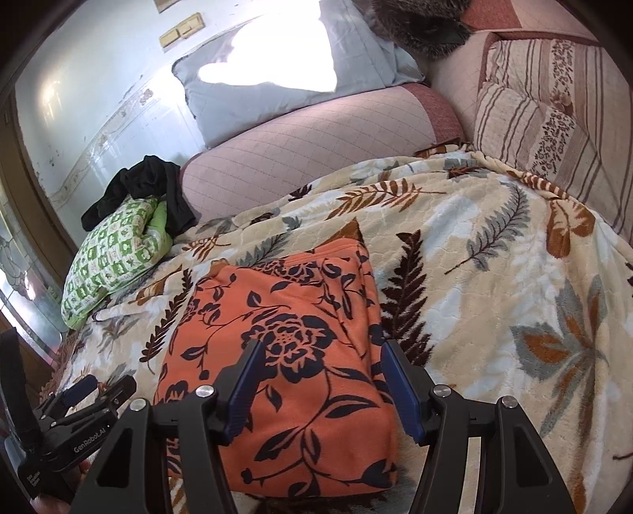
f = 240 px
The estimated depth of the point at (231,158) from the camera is fifty centimetres.
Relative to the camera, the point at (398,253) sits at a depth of twenty-seven centimetres.
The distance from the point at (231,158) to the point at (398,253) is forty-six centimetres.
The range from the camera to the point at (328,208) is forty-three centimetres.
